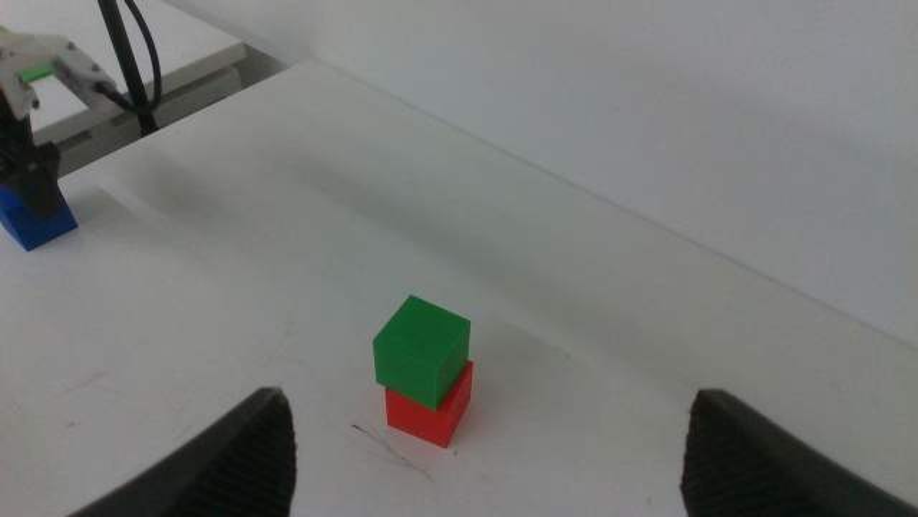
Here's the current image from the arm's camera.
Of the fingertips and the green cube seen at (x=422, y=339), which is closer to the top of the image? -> The green cube seen at (x=422, y=339) is nearer the top of the image than the fingertips.
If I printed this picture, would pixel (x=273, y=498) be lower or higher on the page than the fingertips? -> Pixel (x=273, y=498) is lower in the picture.
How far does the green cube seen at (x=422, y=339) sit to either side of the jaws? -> Looks like 1.2in left.
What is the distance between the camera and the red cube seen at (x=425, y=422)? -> I'd say 18.5in.
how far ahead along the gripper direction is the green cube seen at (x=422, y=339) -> About 11.1in along the axis.
